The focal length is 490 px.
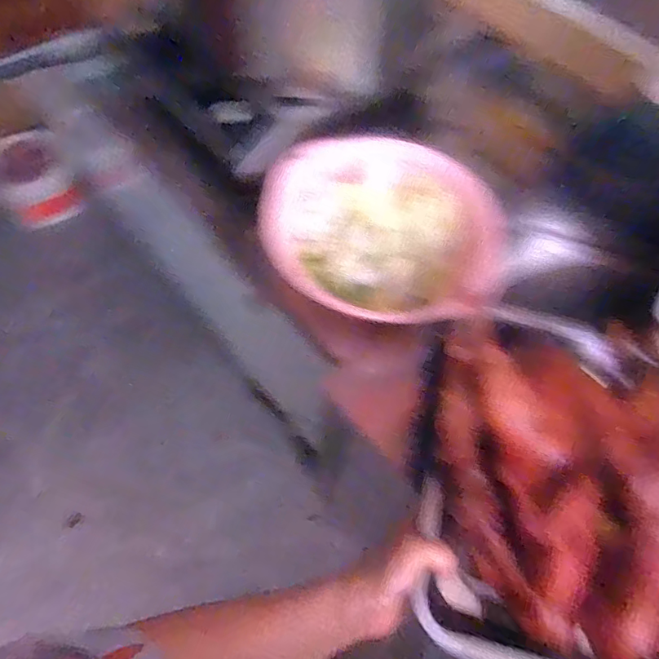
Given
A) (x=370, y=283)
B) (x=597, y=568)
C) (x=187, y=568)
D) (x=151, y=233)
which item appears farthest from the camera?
(x=151, y=233)

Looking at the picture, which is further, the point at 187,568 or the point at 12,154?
the point at 12,154

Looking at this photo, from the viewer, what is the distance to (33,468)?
130.0 centimetres

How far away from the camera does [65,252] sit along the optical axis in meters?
1.535

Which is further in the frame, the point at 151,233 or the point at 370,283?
the point at 151,233

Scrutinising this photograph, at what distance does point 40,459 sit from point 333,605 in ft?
4.016

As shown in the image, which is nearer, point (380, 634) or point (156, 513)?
point (380, 634)

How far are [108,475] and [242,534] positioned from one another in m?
0.405

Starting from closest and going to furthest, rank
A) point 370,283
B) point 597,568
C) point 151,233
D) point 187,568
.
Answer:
point 597,568, point 370,283, point 187,568, point 151,233

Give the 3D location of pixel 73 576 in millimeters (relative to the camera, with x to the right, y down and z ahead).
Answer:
(-645, 622, 1241)

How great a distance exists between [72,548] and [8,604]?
16.8cm

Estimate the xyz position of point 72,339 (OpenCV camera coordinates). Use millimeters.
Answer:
(-775, 31, 1482)

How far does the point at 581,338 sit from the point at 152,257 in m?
1.338

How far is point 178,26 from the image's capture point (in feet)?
4.177

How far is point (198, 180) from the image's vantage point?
145.9cm

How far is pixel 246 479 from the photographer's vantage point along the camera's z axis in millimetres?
1317

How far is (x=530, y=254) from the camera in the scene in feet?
1.994

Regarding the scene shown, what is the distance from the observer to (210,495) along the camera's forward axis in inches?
52.11

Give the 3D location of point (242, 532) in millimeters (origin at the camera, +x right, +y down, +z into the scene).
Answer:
(-226, 529, 1279)

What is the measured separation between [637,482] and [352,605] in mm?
232

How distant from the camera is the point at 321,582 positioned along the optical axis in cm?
38.0

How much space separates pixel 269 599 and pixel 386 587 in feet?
0.296

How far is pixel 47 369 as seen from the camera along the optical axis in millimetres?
1416
